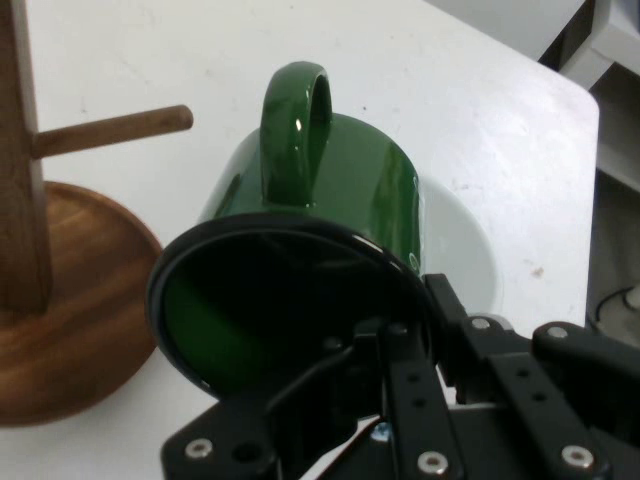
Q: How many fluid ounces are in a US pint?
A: There are 16 US fluid ounces in a US pint.
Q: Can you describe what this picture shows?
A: A black robot gripper is holding a green mug with a dark rim above a white table, next to a wooden stand with a peg.
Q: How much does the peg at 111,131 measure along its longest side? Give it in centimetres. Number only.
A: 6.2
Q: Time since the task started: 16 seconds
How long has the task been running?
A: 16 seconds
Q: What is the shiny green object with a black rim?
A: A mug
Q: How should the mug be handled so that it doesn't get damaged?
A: Grip it firmly but gently, and avoid knocking it against the stand or table.
